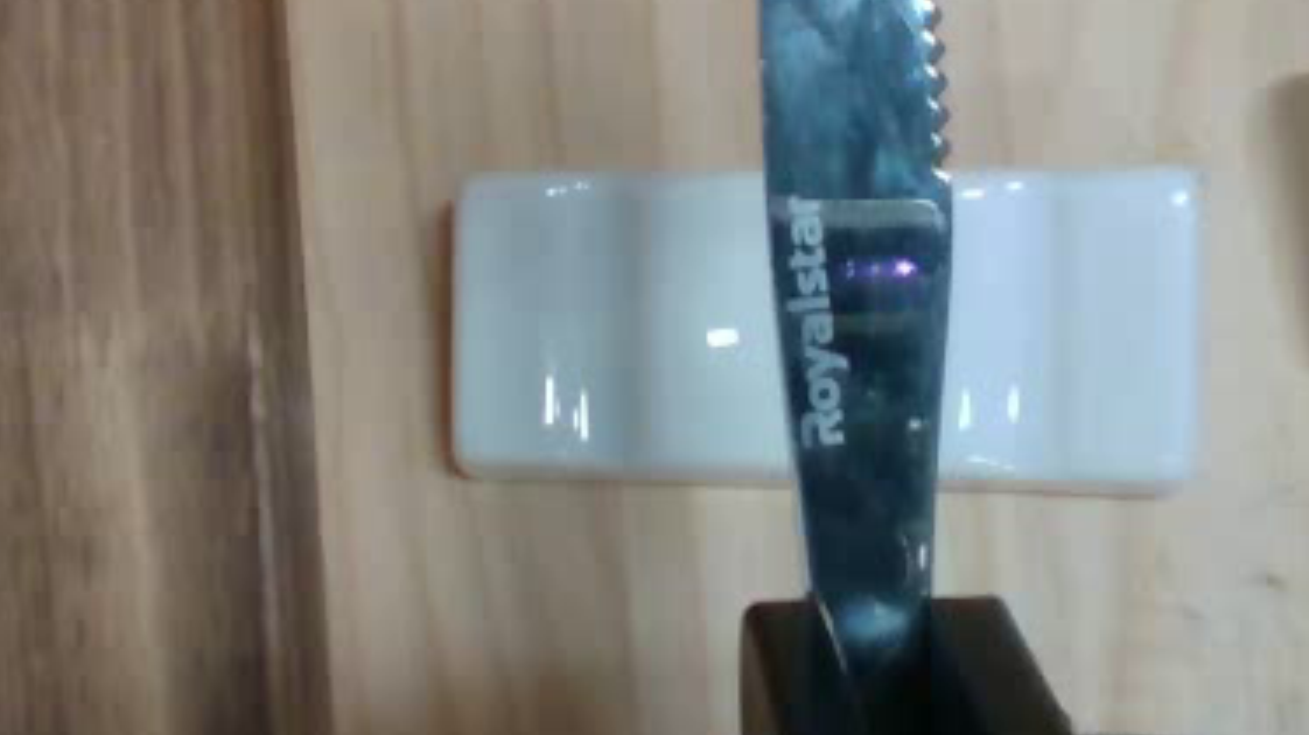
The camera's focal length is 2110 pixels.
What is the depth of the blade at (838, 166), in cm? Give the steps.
Physical size ≈ 1.5 cm
Endpoints: (764, 171), (942, 161)
Size in pixels = √((942 - 764)² + (171 - 161)²) = 178 px
Distance = focal length · physical size / size in pixels = 2110 · 1.5 / 178 = 17.8 cm
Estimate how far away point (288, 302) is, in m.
0.225
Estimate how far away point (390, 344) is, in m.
0.322
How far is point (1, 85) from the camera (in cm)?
22.3
